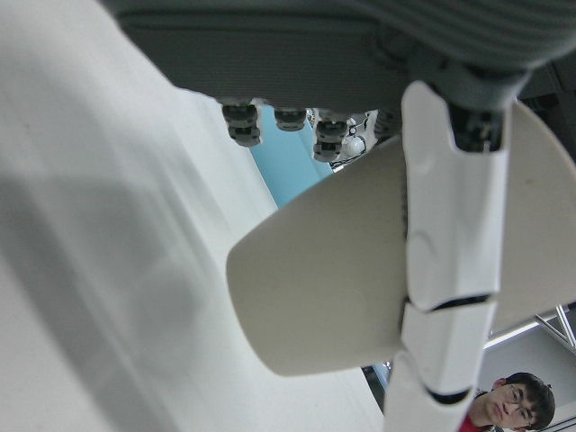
The actual distance between the surface at (265,416) and the surface at (72,86) is close to 0.192 m.
Measured from the camera, the surface at (64,109) is 0.175 m away.
From the camera's viewpoint, the closer of the surface at (265,416) and the surface at (39,322) is the surface at (39,322).
The nearer to the camera, of the surface at (548,138) and the surface at (72,86), is the surface at (548,138).
Along the camera's viewing axis, the surface at (355,89) is 0.087 m out.
The surface at (227,61) has a depth from the camera of 0.082 m.
